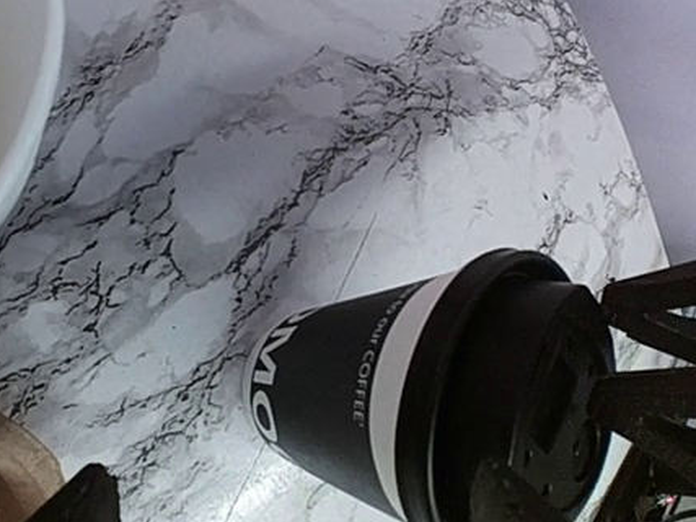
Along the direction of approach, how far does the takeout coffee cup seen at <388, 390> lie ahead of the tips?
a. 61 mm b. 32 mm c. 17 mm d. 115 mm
b
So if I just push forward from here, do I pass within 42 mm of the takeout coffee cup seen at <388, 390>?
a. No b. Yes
b
